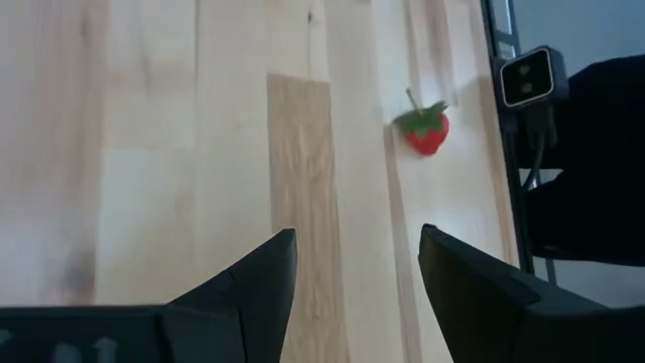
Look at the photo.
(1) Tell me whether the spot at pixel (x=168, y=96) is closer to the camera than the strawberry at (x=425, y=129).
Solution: Yes
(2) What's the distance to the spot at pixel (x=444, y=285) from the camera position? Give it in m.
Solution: Close to 0.086m.
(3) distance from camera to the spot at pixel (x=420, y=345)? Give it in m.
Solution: The spot at pixel (x=420, y=345) sits about 0.232m away.
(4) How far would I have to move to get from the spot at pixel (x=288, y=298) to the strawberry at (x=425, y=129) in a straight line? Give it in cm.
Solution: Just about 18.0cm.
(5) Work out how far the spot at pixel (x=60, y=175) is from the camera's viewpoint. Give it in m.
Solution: About 0.154m from the camera.
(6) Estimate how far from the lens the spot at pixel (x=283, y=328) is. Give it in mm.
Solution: Close to 87mm.
